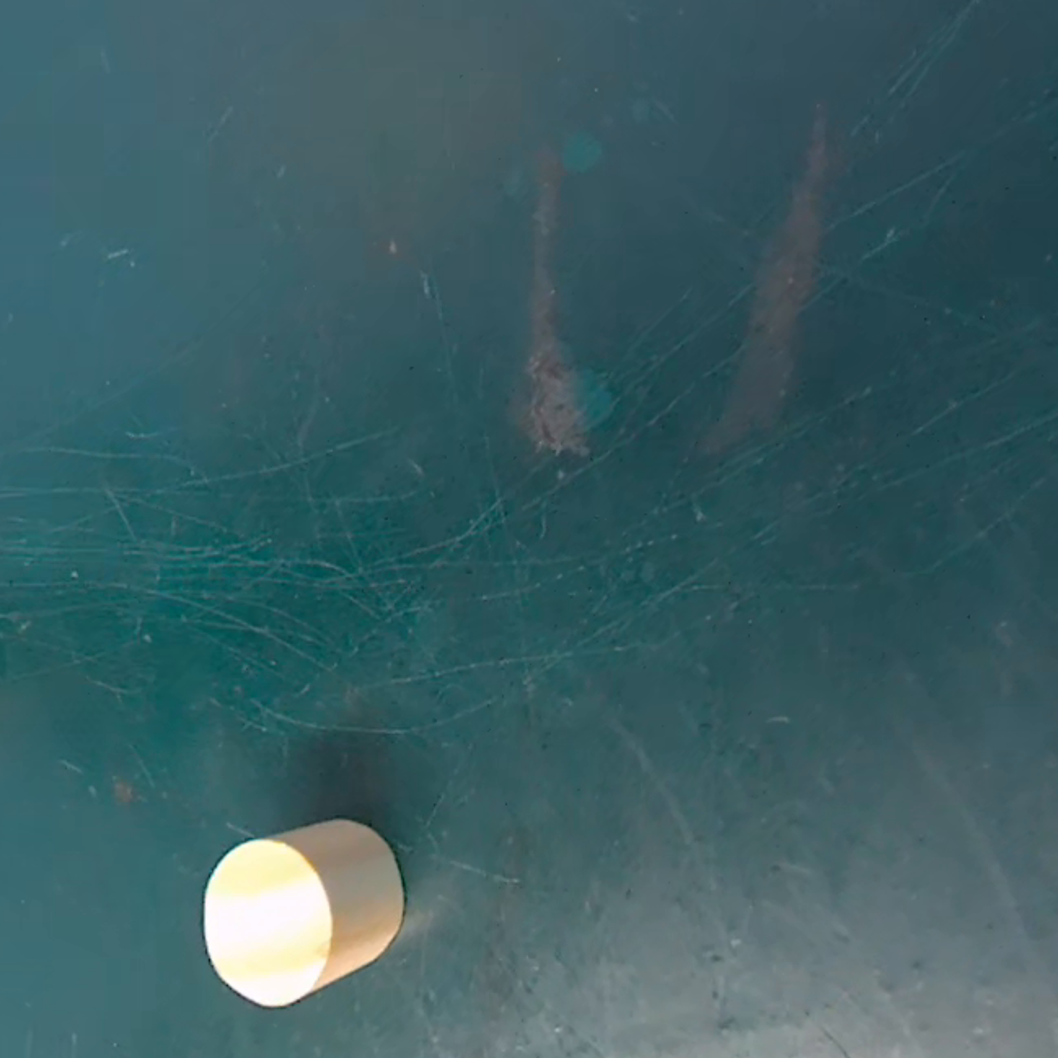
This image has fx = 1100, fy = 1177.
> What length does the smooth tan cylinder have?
around 4.1 cm
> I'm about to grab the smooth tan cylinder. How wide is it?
I'd say 2.9 cm.
